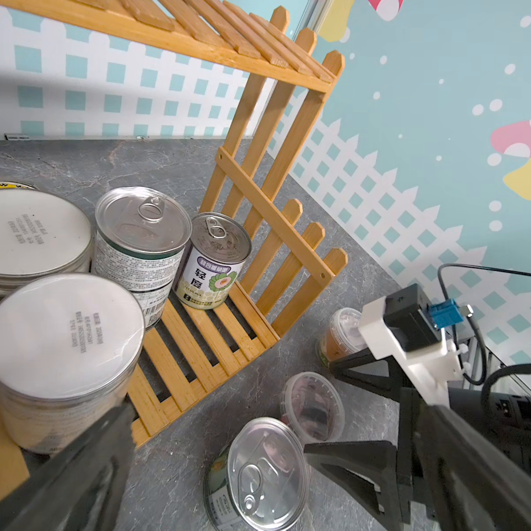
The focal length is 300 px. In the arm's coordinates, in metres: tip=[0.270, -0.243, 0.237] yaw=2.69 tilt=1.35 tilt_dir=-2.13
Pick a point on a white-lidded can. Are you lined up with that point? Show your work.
White-lidded can: pixel (142, 222)
Where the gripper would land if it went straight down: below the picture
Gap right in the picture ≈ -0.082 m
Gap up in the picture ≈ 0.168 m
Picture right, in the arm's axes = (cos(yaw), sin(yaw)) = (cos(2.69), sin(2.69)) = (-0.900, 0.436)
Picture up, in the arm's axes = (-sin(yaw), cos(yaw)) = (-0.436, -0.900)
Move = gap right × picture right + gap up × picture up = -0.082 × (-0.900, 0.436) + 0.168 × (-0.436, -0.900) = (0.001, -0.187) m
New position = tip + move = (0.270, -0.243) + (0.001, -0.187) = (0.271, -0.430) m
Length of the move = √(0.001² + (-0.187)²) = 0.187 m
Lined up (within 0.02 m)? 0.187 ≥ 0.02, so no
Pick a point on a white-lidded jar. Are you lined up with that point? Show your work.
White-lidded jar: pixel (13, 236)
Where the gripper would land if it went straight down: below the picture
Gap right in the picture ≈ -0.154 m
Gap up in the picture ≈ 0.127 m
Picture right, in the arm's axes = (cos(yaw), sin(yaw)) = (cos(2.69), sin(2.69)) = (-0.900, 0.436)
Picture up, in the arm's axes = (-sin(yaw), cos(yaw)) = (-0.436, -0.900)
Move = gap right × picture right + gap up × picture up = -0.154 × (-0.900, 0.436) + 0.127 × (-0.436, -0.900) = (0.083, -0.181) m
New position = tip + move = (0.270, -0.243) + (0.083, -0.181) = (0.353, -0.424) m
Length of the move = √(0.083² + (-0.181)²) = 0.199 m
Lined up (within 0.02 m)? 0.199 ≥ 0.02, so no
